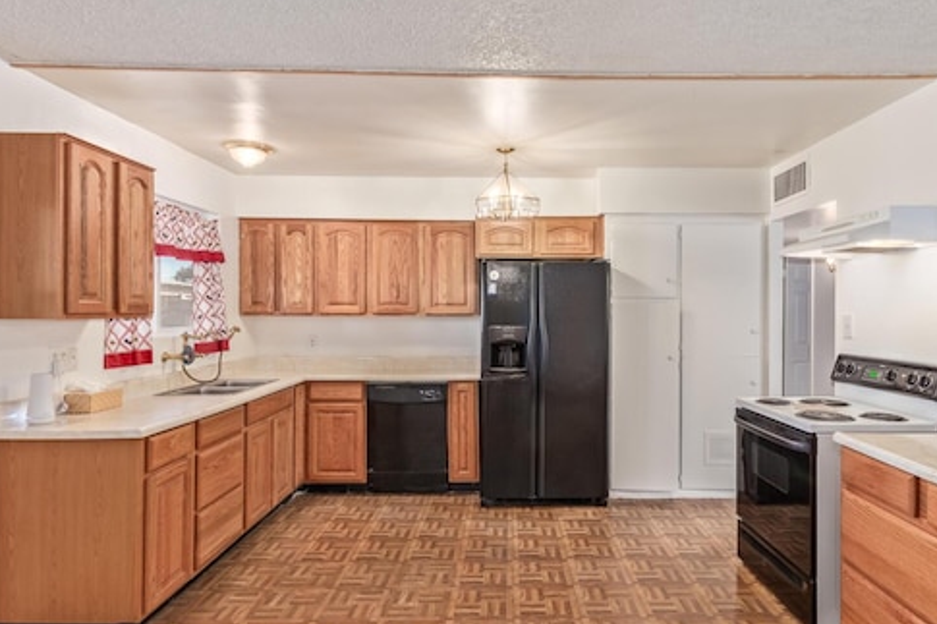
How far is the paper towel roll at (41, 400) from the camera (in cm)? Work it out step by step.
Opposite edges: (40, 372), (40, 424)
Actual span ≈ 21.8 cm
Span in the image = 424 - 372 = 52 px
Focal length ≈ 650 px
Distance from the camera = focal length * actual span / span in the image = 650 * 21.8 / 52 = 272.5 cm
